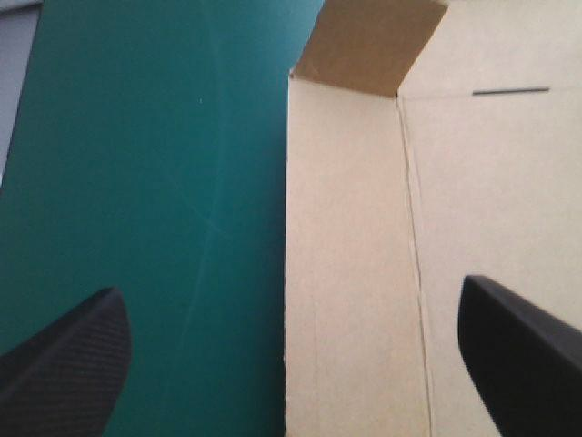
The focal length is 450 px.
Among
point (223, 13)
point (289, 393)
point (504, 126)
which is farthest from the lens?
point (223, 13)

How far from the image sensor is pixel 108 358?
0.352 feet

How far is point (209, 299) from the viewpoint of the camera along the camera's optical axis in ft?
1.126

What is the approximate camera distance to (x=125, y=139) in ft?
1.336

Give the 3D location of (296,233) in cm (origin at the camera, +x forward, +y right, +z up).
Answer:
(31.5, 0.7, -2.6)

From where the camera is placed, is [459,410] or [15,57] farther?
[15,57]

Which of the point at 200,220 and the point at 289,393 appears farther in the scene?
the point at 200,220

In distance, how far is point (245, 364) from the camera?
1.061 feet

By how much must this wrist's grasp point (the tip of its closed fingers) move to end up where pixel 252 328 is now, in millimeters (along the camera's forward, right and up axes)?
(212, -27, -66)

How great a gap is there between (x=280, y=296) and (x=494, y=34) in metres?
0.298

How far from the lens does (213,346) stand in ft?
1.085

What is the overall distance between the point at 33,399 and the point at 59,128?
1.289 ft

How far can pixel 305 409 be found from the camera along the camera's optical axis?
0.279 m

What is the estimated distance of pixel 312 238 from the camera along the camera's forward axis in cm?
32.0

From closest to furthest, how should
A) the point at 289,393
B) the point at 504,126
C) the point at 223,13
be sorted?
1. the point at 289,393
2. the point at 504,126
3. the point at 223,13

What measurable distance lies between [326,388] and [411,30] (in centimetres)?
26.1

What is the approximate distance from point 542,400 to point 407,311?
9.56 inches

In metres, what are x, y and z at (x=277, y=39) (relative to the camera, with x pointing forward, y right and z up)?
(0.432, -0.009, 0.150)

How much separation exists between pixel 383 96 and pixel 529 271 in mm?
178

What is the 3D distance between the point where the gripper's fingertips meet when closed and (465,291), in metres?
0.045

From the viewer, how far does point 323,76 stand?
0.366 metres

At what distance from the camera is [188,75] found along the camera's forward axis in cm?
42.8

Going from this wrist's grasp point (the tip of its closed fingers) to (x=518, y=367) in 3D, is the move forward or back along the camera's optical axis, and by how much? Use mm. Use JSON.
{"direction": "back", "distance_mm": 28}

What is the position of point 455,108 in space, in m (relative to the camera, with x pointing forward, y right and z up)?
(0.380, 0.141, 0.073)

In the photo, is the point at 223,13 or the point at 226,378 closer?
the point at 226,378

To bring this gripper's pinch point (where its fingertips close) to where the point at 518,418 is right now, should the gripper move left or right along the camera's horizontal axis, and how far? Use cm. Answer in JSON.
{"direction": "right", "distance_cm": 4.6}
